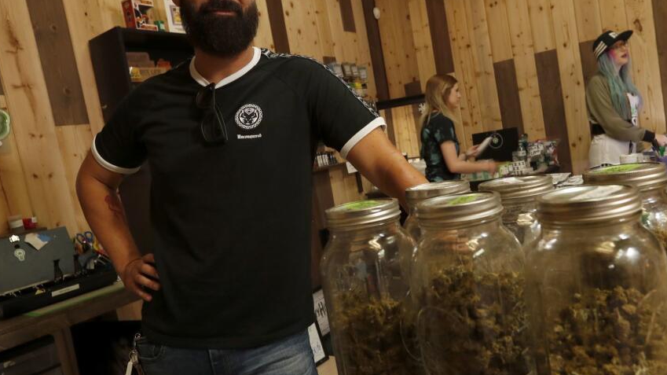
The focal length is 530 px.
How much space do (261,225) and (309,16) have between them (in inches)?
147

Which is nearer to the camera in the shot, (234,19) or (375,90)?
(234,19)

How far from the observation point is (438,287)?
549 mm

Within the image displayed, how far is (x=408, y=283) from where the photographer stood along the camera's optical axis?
65cm

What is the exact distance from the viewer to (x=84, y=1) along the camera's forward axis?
2.98 m

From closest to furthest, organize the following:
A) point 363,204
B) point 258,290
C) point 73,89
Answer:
point 363,204 < point 258,290 < point 73,89

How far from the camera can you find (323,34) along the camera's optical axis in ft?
15.5

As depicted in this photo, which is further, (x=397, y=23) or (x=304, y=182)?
(x=397, y=23)

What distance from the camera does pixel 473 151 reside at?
150 inches

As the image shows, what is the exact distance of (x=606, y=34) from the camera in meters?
3.55

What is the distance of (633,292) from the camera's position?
0.44 m

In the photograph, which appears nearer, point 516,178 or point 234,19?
point 516,178

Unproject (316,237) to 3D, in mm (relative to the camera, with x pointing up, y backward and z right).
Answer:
(-375, -3997, -121)

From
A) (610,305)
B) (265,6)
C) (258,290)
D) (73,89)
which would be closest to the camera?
(610,305)

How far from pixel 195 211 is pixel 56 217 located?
1.77 metres

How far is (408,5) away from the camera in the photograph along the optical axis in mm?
5066

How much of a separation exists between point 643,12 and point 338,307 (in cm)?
427

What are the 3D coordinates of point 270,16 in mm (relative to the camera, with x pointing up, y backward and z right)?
(1319, -4232, -476)

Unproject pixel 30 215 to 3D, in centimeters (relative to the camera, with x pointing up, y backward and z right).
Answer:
(-13, -260, -138)

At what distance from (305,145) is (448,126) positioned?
97.3 inches

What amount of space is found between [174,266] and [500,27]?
162 inches

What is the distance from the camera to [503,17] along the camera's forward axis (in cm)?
455

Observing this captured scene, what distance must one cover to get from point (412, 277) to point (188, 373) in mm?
843
